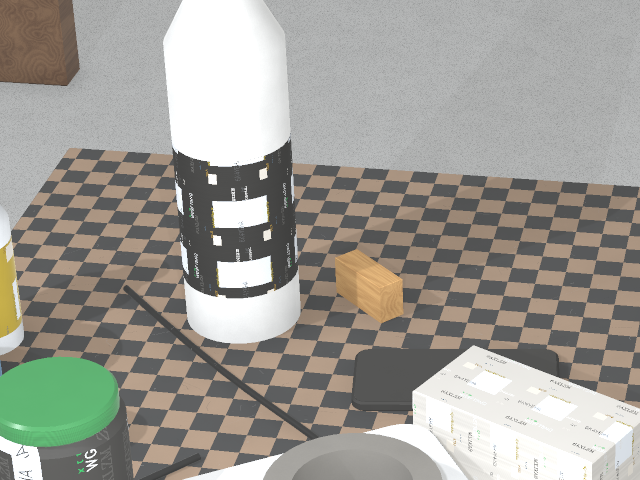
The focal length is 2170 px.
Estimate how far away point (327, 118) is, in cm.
373.7
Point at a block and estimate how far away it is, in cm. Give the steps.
Location: (369, 286)
Endpoints: (335, 263), (402, 308)
Size in the image = √((402 − 335)² + (308 − 263)²) = 81 px
Physical size ≈ 6.5 cm
Depth = focal length × physical size ÷ size in the image = 2170 × 6.5 ÷ 81 = 174.1 cm
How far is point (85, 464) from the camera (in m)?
1.33
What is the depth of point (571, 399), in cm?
141.9
